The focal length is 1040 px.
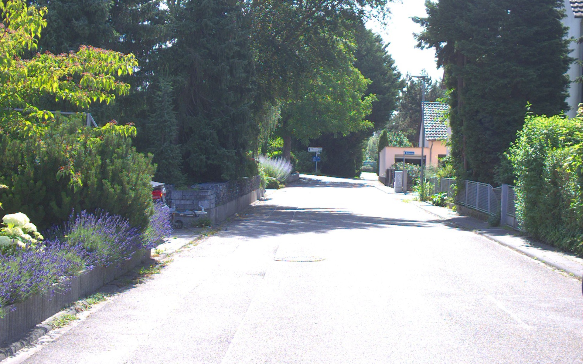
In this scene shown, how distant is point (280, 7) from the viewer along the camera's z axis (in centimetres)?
3074

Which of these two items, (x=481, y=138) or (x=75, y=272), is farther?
(x=481, y=138)

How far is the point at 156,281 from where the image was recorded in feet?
40.7

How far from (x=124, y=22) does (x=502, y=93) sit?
11.6m

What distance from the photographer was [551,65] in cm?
3117

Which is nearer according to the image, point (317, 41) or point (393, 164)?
point (317, 41)

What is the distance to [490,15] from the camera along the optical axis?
103 feet

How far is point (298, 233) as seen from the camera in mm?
20769

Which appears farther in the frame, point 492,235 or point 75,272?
point 492,235

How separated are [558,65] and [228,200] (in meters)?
12.3

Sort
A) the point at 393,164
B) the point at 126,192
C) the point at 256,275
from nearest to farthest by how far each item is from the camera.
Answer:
the point at 126,192
the point at 256,275
the point at 393,164

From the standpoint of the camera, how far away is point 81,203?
12293 millimetres

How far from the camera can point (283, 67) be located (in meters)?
33.3

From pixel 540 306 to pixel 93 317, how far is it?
4.75 metres

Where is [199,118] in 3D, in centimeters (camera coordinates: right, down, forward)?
(-241, -159, 2766)

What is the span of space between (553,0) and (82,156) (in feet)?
70.9

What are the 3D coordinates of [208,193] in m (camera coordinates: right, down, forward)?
(-1.81, 0.34, 23.17)

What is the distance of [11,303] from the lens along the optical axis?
8.01m

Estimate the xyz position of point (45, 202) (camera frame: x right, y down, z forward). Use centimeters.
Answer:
(-287, 29, 1223)

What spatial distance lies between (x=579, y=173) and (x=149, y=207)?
889 centimetres

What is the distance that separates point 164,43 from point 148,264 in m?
13.6

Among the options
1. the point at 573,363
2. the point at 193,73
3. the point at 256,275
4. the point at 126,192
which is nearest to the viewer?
the point at 573,363

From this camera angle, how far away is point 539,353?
833cm
